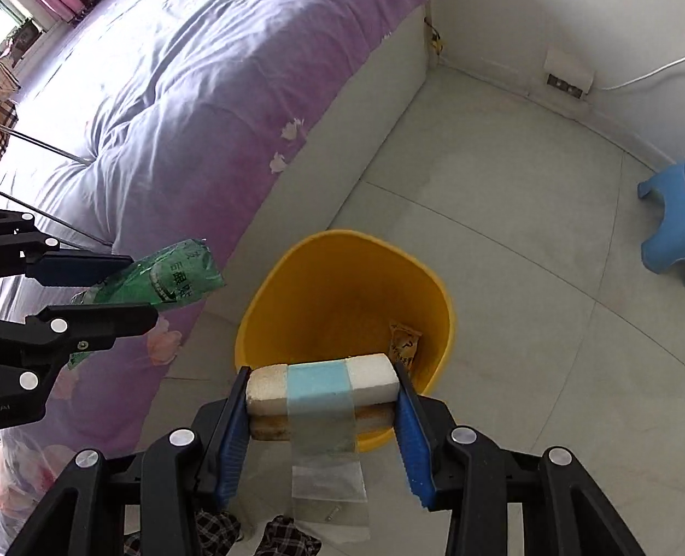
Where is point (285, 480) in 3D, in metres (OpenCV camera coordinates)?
(-0.121, 0.447, 0.639)

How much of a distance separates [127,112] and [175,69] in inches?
4.15

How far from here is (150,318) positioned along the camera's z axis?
12.9 centimetres

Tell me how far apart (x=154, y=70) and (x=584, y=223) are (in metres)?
0.970

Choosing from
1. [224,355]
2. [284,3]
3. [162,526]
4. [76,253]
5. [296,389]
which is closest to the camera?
[162,526]

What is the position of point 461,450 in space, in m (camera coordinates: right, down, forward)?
(0.029, 0.041, 0.069)

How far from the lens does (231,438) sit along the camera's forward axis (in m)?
0.077

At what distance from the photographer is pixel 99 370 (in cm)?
31.1

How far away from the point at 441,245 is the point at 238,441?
0.703 metres

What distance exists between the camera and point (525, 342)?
62.9 cm

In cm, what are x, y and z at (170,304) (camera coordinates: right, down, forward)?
(-7.6, 1.1, 13.5)

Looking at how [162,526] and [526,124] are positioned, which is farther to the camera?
[526,124]

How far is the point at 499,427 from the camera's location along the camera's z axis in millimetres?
587

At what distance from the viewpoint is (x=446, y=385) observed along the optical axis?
25.17 inches

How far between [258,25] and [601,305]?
85.9cm

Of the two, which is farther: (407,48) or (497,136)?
(497,136)

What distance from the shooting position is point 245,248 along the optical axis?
54.5 cm

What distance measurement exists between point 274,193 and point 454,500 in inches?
21.08

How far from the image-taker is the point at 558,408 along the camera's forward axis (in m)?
0.570

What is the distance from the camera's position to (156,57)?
17.68 inches

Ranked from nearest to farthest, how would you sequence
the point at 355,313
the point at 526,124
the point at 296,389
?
the point at 296,389, the point at 355,313, the point at 526,124

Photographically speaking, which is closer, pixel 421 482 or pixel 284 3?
pixel 421 482

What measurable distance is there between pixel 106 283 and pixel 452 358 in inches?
25.27
